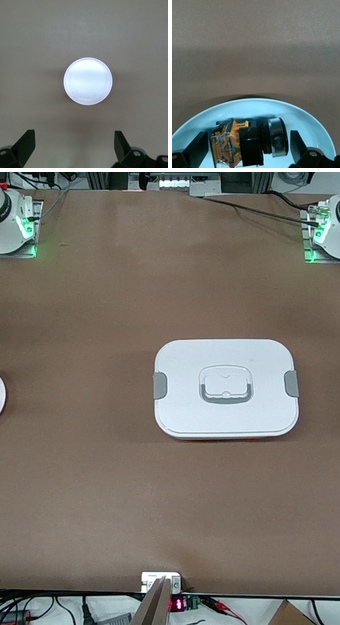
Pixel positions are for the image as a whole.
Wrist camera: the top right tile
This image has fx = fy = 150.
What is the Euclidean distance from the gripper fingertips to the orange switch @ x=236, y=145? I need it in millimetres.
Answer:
roughly 40 mm
